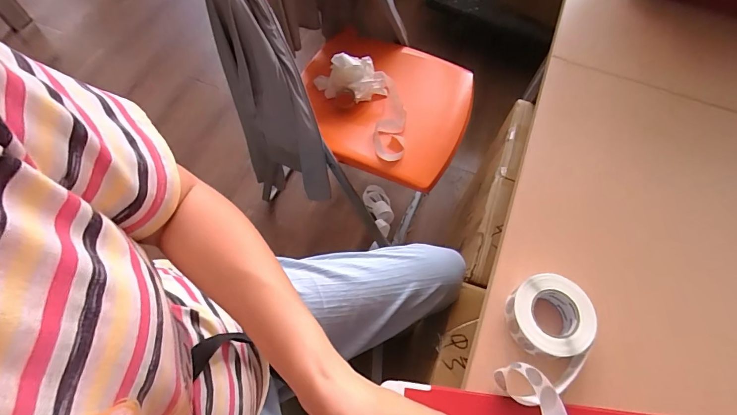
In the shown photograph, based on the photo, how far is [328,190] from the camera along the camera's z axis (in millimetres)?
851

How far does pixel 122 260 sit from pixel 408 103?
2.549 ft

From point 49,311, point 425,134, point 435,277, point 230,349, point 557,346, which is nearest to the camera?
point 49,311

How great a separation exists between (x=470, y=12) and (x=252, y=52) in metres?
1.129

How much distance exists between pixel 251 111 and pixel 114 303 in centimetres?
54.7

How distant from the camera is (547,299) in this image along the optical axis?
0.378 meters

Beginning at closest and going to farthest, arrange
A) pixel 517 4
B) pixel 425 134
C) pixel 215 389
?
pixel 215 389, pixel 425 134, pixel 517 4

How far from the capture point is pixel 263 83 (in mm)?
640

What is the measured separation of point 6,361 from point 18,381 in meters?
0.011

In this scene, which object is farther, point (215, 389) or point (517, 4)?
point (517, 4)

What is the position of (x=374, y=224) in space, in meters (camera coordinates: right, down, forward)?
(0.018, 0.050, 1.147)

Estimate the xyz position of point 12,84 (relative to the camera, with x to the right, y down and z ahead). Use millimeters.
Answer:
(-184, -63, 199)

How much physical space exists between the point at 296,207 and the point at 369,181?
263 millimetres

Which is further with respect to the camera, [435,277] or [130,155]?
[435,277]

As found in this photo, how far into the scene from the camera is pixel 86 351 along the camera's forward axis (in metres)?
0.203

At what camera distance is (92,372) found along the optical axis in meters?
0.206

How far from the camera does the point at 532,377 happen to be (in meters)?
0.326

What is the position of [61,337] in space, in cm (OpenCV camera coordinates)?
(-15.5, 6.5, 19.4)

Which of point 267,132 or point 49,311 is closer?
point 49,311

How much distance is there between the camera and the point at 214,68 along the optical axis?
1392 mm

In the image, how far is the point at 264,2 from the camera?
22.16 inches

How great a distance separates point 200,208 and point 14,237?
143 mm

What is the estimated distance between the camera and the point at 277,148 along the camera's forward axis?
32.00 inches
